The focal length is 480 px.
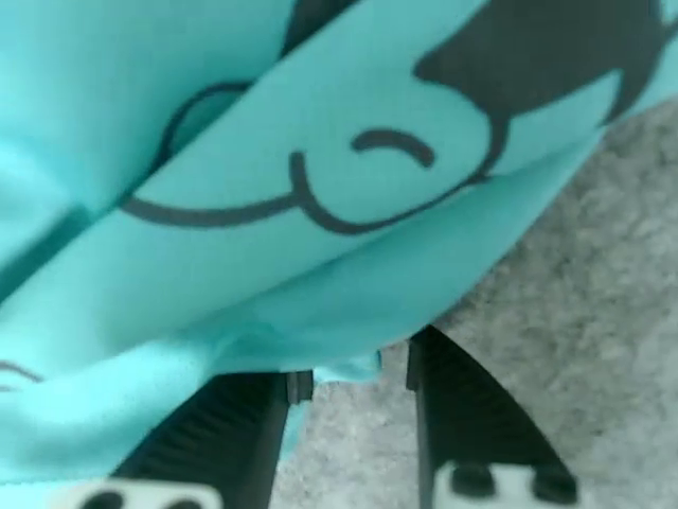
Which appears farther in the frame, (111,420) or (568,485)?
(111,420)

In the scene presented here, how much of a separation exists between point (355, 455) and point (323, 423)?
1.7 cm

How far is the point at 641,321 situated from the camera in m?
0.128

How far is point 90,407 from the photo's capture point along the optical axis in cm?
12.3

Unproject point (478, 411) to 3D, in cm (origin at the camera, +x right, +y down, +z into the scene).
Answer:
(2.7, 3.0, 9.3)

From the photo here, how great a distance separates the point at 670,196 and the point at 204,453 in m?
0.114

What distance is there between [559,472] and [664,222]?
0.070 m

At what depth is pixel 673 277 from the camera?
0.121 metres

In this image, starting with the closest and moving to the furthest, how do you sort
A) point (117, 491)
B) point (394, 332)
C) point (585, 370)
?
point (117, 491)
point (394, 332)
point (585, 370)

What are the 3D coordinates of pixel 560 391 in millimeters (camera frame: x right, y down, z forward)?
(65, 39, 139)

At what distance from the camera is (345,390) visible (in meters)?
0.135

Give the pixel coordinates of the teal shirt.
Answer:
(319, 212)

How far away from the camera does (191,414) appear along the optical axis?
3.71 inches

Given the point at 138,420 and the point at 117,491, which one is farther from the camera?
the point at 138,420

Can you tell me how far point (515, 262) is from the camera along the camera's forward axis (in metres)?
0.117

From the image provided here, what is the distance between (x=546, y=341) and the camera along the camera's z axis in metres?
0.130

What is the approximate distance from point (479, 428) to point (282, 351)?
0.144ft

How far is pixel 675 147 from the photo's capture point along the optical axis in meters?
0.105
